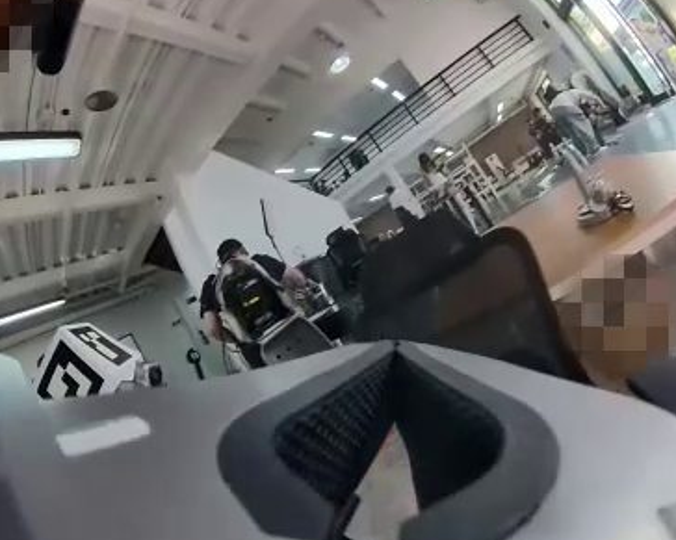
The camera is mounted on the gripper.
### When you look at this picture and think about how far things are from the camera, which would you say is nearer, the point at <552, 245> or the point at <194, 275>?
point at <552, 245>

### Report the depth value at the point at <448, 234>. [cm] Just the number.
68

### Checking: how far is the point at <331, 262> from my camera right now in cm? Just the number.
387

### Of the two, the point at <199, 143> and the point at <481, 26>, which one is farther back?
point at <481, 26>

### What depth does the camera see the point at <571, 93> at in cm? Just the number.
264

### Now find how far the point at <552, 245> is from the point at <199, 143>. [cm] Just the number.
303

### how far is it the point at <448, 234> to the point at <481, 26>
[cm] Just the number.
705

